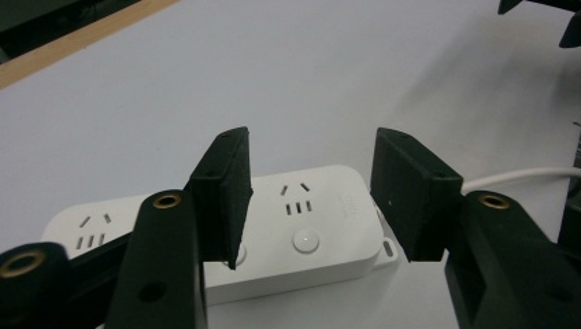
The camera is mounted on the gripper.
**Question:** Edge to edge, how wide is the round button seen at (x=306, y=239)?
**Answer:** about 0.6 inches

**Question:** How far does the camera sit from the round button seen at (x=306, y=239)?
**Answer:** about 6.7 inches

